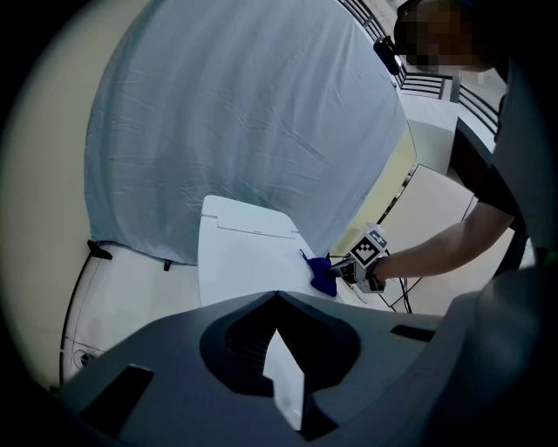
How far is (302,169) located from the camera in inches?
27.14

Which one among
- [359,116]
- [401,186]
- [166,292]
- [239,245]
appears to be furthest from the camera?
[401,186]

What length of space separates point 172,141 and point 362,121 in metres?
1.047

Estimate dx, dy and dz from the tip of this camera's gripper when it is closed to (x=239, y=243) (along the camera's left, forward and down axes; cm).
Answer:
(12.7, 26.0, 1.1)

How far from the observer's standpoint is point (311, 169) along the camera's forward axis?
2.333ft

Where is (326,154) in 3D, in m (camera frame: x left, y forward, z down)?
(-0.266, 0.691, -0.386)

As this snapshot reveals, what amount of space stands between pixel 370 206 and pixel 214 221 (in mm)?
1665

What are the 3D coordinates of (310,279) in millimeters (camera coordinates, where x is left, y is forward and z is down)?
(-95, 386, 184)

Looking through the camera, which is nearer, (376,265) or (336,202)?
(376,265)

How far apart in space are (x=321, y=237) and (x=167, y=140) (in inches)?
49.49

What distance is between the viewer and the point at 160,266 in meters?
0.574

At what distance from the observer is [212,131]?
1.409ft

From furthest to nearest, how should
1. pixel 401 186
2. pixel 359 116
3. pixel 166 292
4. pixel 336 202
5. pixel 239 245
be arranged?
pixel 401 186
pixel 336 202
pixel 359 116
pixel 166 292
pixel 239 245

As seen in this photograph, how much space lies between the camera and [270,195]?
0.696 metres

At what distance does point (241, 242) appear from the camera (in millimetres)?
375

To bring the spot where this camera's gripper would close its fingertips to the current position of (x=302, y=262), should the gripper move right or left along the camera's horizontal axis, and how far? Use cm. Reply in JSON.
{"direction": "right", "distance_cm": 7.1}

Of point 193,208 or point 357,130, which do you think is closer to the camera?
point 193,208

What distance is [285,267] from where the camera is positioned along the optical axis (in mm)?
382

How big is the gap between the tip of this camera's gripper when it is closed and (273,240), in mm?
357

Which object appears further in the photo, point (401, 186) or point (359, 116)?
point (401, 186)

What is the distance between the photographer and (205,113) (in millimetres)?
380

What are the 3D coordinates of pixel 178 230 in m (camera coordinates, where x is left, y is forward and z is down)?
(0.526, 0.579, 0.047)

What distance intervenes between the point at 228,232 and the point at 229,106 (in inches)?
19.21

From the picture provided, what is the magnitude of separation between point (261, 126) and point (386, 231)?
2.166m

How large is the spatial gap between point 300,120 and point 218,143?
0.385m

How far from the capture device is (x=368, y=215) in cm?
151.2

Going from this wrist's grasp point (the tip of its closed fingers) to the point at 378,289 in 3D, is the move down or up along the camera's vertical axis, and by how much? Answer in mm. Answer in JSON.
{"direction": "down", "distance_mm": 122}
